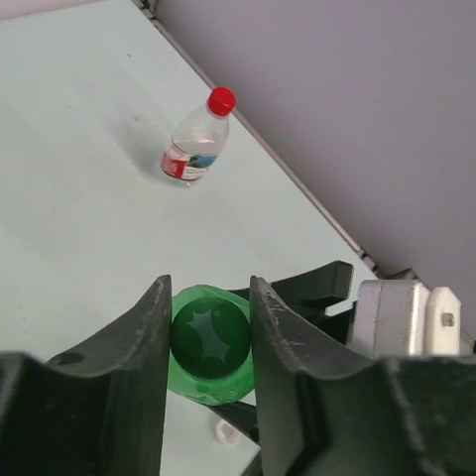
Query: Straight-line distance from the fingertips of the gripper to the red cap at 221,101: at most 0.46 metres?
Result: yes
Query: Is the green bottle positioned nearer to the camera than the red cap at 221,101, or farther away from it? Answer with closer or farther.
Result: closer
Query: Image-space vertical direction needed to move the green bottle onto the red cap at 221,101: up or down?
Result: up
